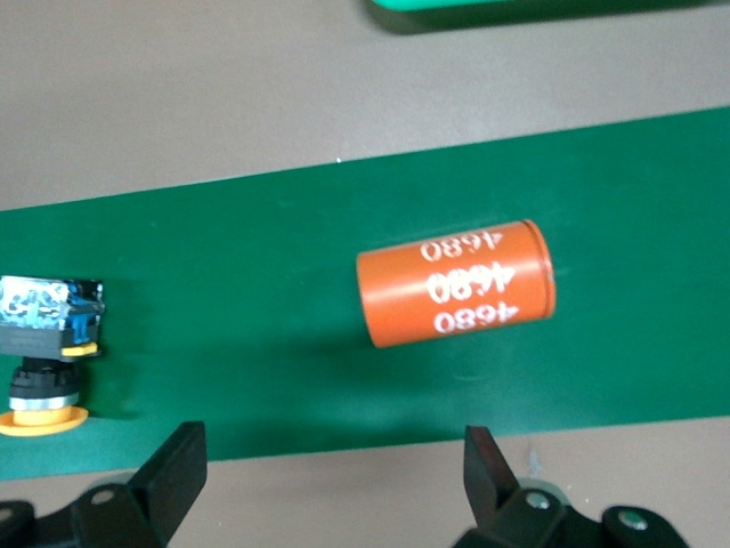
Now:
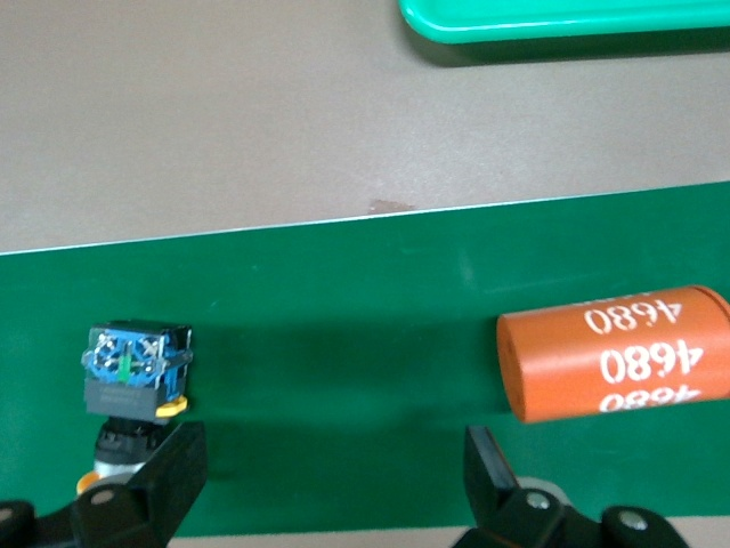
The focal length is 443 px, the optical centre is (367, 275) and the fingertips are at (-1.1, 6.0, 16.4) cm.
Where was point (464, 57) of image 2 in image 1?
[420, 24]
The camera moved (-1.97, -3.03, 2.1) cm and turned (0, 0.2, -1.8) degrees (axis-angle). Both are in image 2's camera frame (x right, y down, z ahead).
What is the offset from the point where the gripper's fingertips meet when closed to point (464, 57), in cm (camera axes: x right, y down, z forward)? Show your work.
Same point in image 1: (420, 24)
Lens distortion: small
Without the rotation = (420, 24) rotated by (0, -0.2, 1.8) degrees = (426, 26)
Shift in x = 426 - 464 = -38 px
Pixels from centre = 426 - 367 = 59 px
Depth = (focal length * move right - pixels from centre * move ahead) / shift = (443 * (-1.97) - 59 * 2.1) / (-38) = (-872.71 - 123.9) / (-38) = -996.61 / (-38) = 26.2 cm
Right of the camera = (x - centre x) * depth / focal length = (464 - 367) * 26.2 / 443 = 5.7 cm
Down from the camera = (y - centre y) * depth / focal length = (57 - 275) * 26.2 / 443 = -12.9 cm
From the fingertips = (right, down, depth) - fingertips = (5.7, -12.9, 26.2) - (-1.1, 6.0, 16.4) = (6.8, -18.9, 9.8) cm
Would the fingertips close on that exact spot? no
